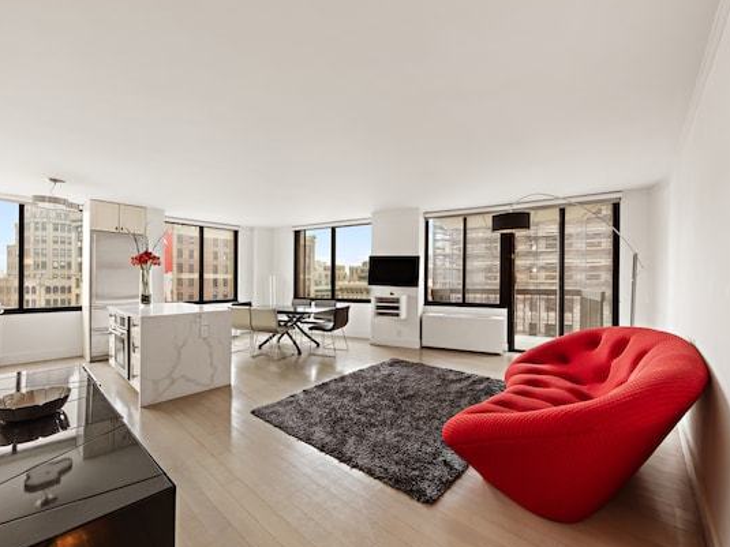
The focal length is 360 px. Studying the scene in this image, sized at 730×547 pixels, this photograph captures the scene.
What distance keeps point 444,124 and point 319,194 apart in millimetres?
2686

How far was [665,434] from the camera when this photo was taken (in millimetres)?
1856

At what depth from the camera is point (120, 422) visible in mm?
1352

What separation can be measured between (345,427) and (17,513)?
239 centimetres

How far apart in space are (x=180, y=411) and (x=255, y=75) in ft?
9.66

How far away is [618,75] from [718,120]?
56 cm

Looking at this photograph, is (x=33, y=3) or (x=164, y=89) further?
(x=164, y=89)

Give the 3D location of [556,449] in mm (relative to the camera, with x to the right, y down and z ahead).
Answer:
(931, 866, 1789)

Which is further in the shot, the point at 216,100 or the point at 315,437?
the point at 315,437

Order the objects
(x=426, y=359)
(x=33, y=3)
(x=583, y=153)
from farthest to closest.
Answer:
(x=426, y=359) > (x=583, y=153) > (x=33, y=3)

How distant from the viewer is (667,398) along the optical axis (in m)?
1.72

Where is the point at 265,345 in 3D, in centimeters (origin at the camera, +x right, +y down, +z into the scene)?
(-183, 131, 633)

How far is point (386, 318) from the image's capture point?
6678 millimetres

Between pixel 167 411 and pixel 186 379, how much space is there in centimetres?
45

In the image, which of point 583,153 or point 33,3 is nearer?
point 33,3

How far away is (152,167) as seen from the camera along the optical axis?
3720mm

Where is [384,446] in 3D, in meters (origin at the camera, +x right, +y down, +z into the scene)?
(0.14, 1.32, 2.70)

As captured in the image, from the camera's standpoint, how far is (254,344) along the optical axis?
635cm

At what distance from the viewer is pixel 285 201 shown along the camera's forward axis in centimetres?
558

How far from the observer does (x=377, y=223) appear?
676cm

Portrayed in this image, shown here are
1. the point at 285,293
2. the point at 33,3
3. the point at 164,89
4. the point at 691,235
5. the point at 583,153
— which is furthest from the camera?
the point at 285,293

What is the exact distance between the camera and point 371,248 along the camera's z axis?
6776 mm

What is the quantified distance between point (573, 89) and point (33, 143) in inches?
169
